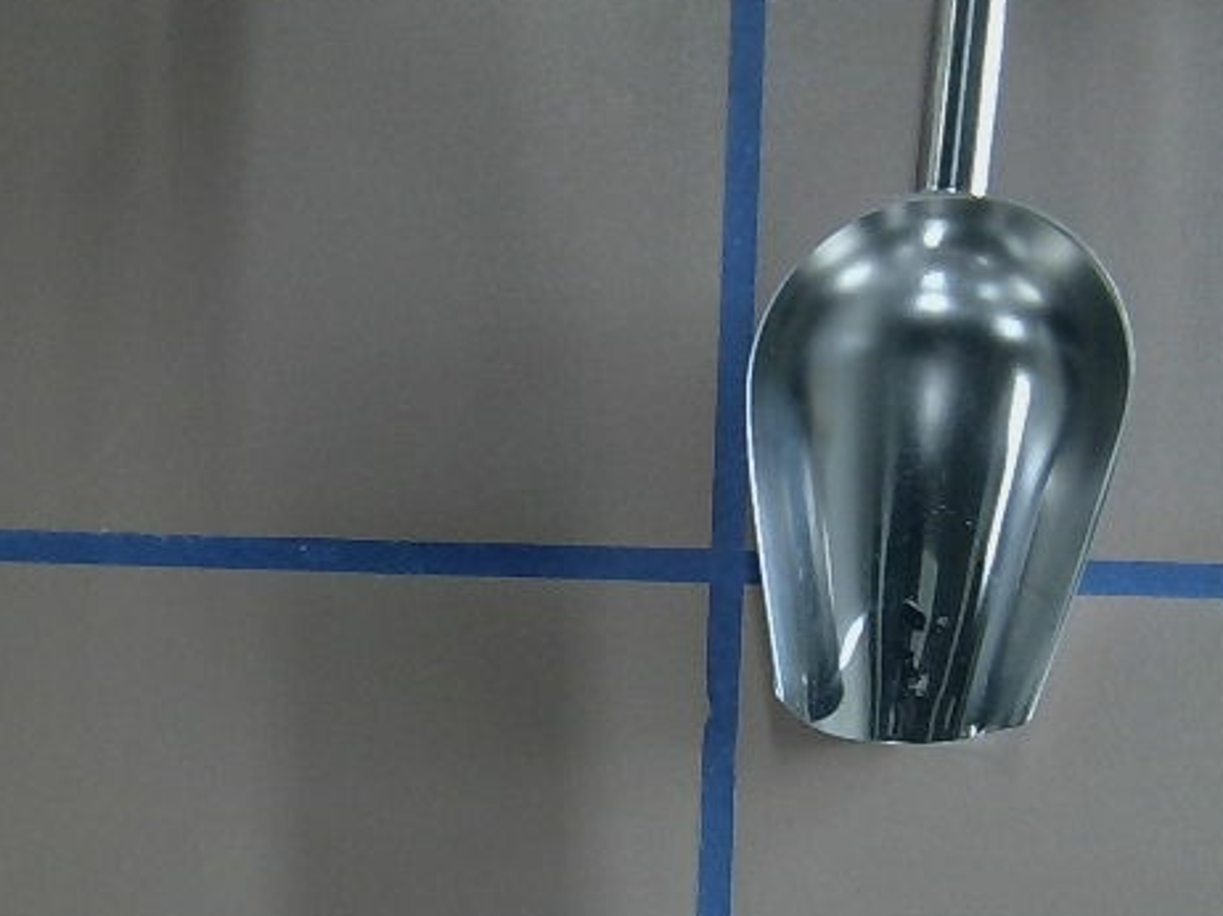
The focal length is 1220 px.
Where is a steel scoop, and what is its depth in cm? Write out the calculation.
Position in the image: (935, 472)
Opposite edges: (750, 362), (1131, 362)
Size in the image = 1131 - 750 = 381 px
Actual size ≈ 9.5 cm
Depth = focal length · actual size / size in the image = 1220 · 9.5 / 381 = 30.4 cm
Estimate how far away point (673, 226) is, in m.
0.356
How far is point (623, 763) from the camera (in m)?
0.360
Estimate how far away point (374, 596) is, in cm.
36.5
